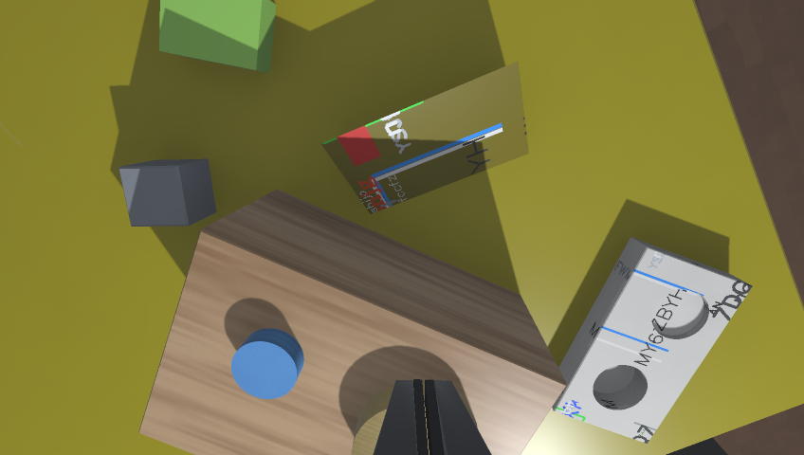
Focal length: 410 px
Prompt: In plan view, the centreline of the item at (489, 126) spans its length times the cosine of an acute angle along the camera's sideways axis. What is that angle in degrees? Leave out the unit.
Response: 22

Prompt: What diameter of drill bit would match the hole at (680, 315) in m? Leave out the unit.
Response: 0.028

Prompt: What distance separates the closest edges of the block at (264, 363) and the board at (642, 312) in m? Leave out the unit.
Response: 0.040

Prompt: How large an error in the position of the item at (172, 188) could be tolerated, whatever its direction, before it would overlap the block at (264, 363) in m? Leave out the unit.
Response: 0.026

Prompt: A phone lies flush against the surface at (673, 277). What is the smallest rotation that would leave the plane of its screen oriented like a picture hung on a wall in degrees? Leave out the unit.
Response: 90

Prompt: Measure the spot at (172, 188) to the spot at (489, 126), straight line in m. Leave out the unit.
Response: 0.150

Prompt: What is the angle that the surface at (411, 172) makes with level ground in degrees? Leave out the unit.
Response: 39

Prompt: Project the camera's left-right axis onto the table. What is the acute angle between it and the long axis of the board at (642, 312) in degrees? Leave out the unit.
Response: 70

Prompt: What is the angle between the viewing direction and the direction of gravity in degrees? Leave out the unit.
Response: 16

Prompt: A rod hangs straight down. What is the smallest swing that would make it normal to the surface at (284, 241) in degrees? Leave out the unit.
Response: 90

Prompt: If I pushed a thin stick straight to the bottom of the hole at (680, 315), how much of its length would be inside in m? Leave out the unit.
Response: 0.004

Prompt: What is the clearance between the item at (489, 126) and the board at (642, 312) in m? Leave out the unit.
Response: 0.071

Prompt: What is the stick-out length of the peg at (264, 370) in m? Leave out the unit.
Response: 0.009

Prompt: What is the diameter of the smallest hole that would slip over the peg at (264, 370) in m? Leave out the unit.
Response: 0.024

